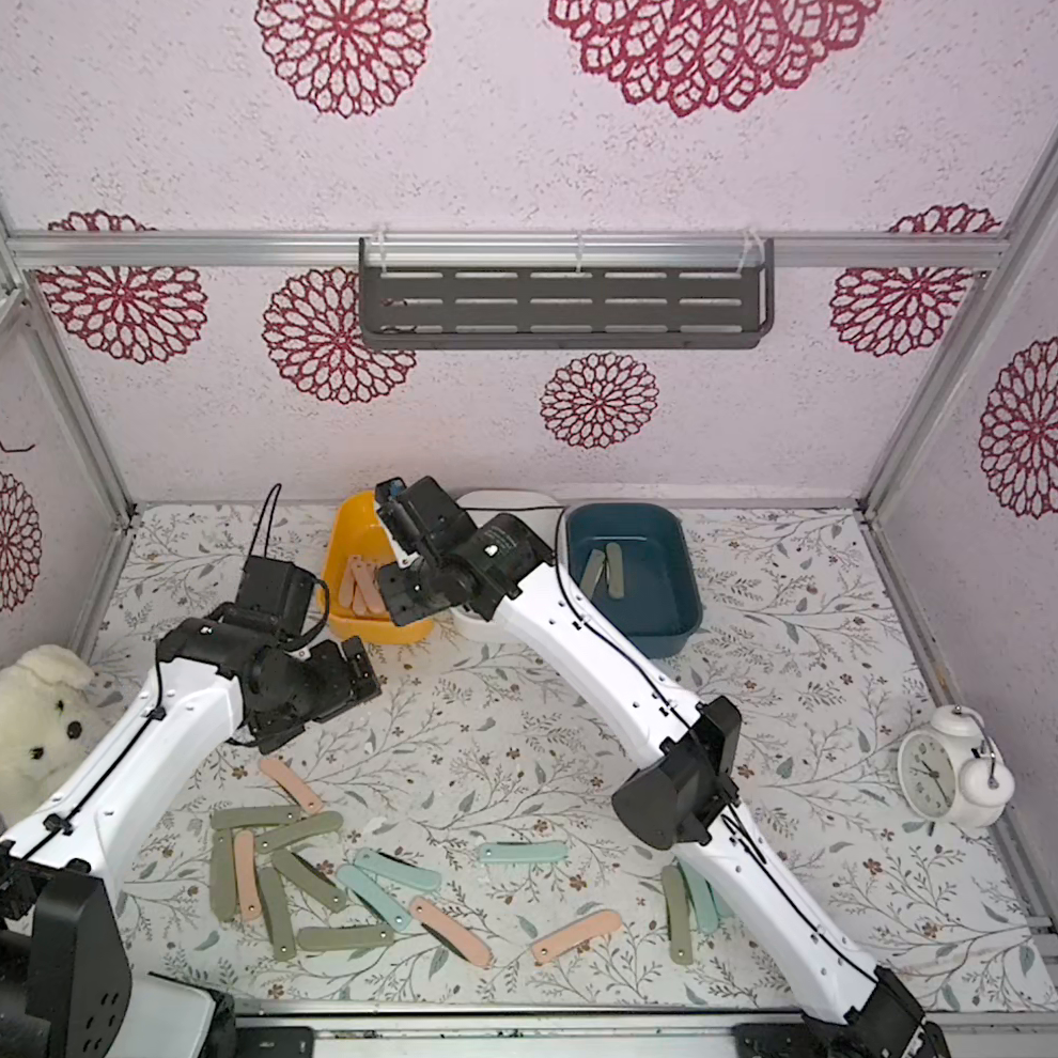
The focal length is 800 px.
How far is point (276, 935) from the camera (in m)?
0.83
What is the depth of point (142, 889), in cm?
86.7
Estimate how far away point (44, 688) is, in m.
0.80
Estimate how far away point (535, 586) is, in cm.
65.8
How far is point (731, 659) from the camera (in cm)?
106.1
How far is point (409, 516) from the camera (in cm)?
71.8
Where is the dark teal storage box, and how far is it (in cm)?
(651, 540), 117.2 cm
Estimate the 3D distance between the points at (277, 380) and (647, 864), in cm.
78.5
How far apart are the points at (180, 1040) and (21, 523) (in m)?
0.68
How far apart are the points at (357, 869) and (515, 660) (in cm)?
33.7
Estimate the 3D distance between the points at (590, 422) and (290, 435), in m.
0.45
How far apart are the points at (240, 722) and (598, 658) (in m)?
0.28
